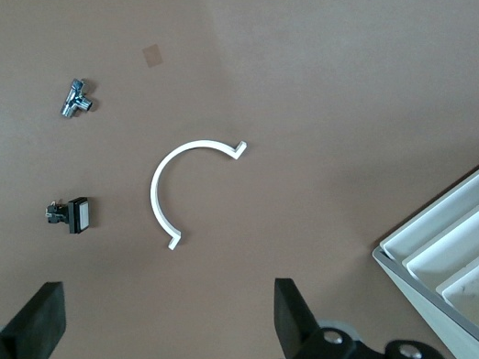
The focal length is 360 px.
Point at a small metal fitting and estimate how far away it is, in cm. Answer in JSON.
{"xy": [75, 101], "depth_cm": 53.1}
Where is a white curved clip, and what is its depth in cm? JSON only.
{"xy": [234, 153], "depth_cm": 53.1}
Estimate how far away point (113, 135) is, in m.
0.550
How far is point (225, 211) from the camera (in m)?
0.560
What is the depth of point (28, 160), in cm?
55.6
